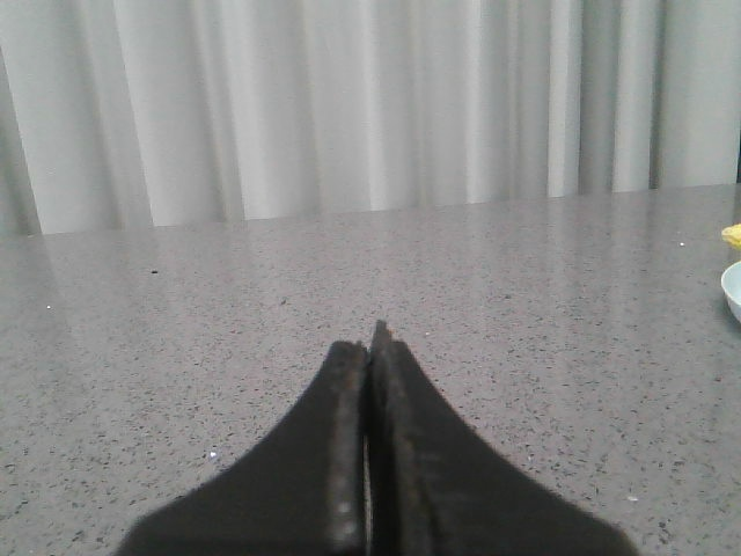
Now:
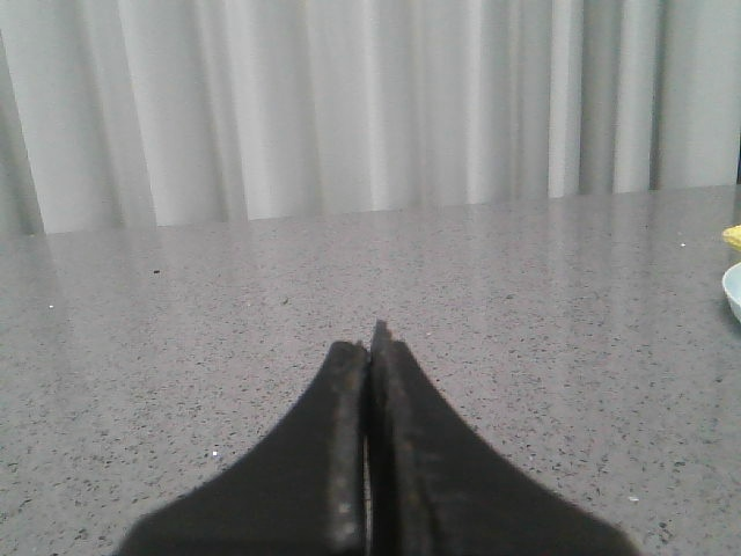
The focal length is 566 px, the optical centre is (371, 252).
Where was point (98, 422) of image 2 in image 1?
[96, 423]
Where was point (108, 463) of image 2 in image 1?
[105, 465]
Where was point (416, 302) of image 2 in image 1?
[414, 302]
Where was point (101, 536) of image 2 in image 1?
[98, 538]
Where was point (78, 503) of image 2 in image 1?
[75, 504]
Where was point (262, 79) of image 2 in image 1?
[260, 79]
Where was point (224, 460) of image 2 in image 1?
[221, 461]
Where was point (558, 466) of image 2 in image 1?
[557, 466]
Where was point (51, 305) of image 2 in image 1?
[49, 305]
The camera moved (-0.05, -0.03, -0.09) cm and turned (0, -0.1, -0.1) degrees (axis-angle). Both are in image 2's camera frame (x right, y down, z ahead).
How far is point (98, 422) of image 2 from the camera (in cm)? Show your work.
Same point in image 1: (96, 423)
Lens distortion: small
Without the rotation = (96, 423) rotated by (0, 0.1, 0.1) degrees = (97, 422)
Shift in x = 97 - 98 = -1 px, too small to triangulate
Depth ~ 32.0 cm
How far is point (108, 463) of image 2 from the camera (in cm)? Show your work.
Same point in image 1: (105, 465)
Lens distortion: small
Without the rotation = (105, 465) rotated by (0, 0.1, 0.1) degrees = (106, 464)
Shift in x = 106 - 108 = -2 px, too small to triangulate
Depth ~ 28.3 cm
